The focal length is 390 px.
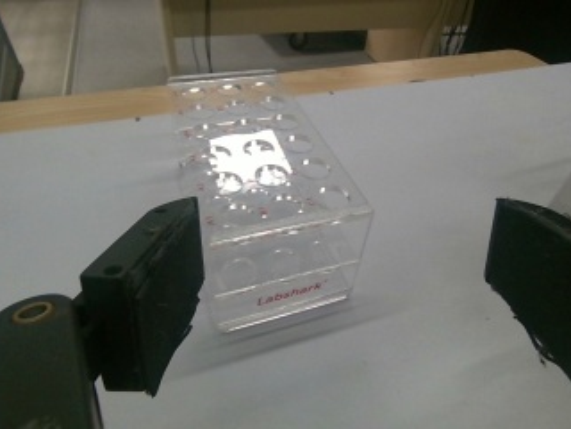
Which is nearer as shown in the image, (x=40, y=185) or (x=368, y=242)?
(x=368, y=242)

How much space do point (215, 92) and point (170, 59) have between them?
4.687 feet

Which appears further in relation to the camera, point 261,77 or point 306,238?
point 261,77

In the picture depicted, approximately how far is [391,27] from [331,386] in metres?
1.760

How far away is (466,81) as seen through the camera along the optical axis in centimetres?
46.4

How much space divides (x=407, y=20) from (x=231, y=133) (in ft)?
5.610

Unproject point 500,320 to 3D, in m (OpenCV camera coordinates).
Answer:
(0.128, 0.063, 0.223)

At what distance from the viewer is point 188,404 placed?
0.604 ft

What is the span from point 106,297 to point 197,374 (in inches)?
5.76

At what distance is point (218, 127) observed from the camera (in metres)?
0.230

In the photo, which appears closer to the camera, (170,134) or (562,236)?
(562,236)

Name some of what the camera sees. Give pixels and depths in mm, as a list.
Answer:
- rack [272,206]: 184 mm

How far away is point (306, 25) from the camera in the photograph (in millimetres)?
1535

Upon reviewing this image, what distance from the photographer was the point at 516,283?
8.6 cm

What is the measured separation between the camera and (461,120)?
39.4cm

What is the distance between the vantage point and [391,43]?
1986 millimetres

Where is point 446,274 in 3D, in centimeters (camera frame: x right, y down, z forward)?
(10.5, 3.9, 24.7)

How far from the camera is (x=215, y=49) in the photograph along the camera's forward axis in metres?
2.230
